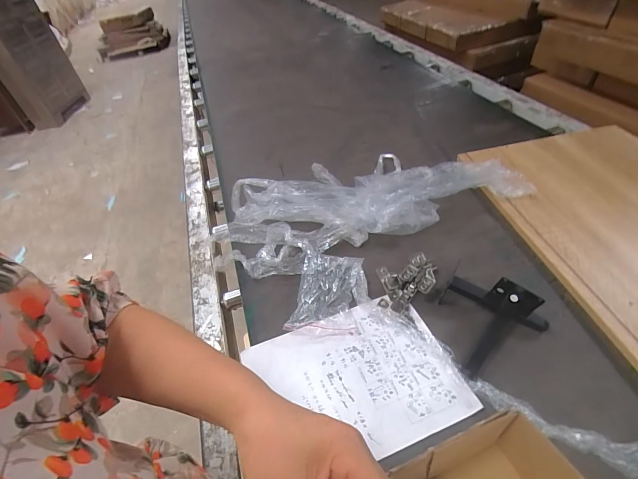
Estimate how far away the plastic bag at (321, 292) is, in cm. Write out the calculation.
Edge pixels: (284, 328), (362, 259)
Real size ≈ 17.8 cm
Size in pixels = √((362 - 284)² + (328 - 259)²) = 104 px
Focal length ≈ 340 px
Depth = focal length · real size / size in pixels = 340 · 17.8 / 104 = 58.2 cm
